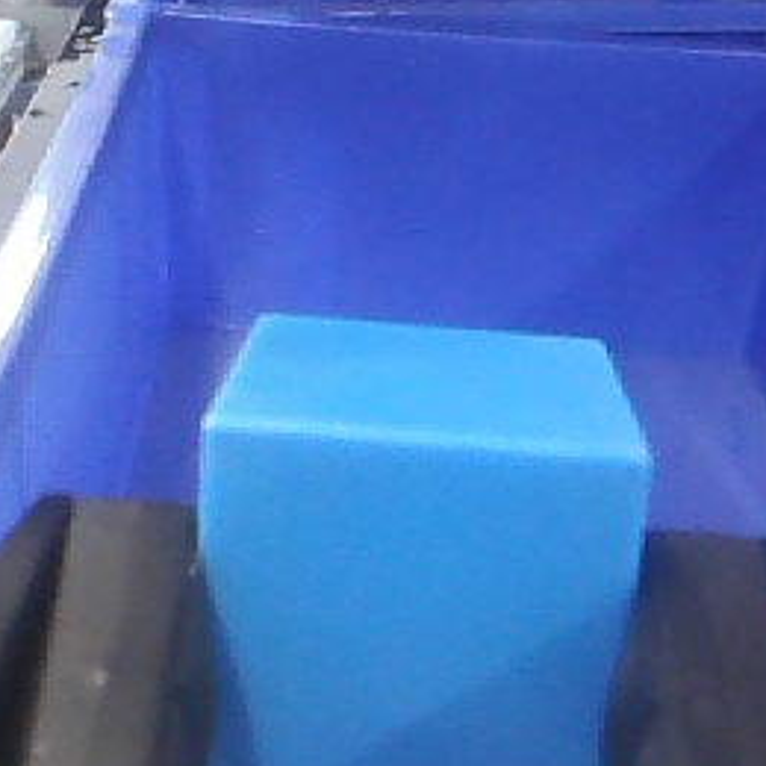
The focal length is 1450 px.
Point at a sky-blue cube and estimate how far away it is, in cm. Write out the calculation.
Location: (422, 555)
Endpoints: (204, 564), (633, 597)
Apparent span = sqrt((633 - 204)**2 + (597 - 564)**2) = 430 px
True span ~ 3.3 cm
Depth = focal length * true span / apparent span = 1450 * 3.3 / 430 = 11.1 cm
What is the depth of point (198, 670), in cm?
10.6
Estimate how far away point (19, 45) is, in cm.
113.5
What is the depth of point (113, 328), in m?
0.593
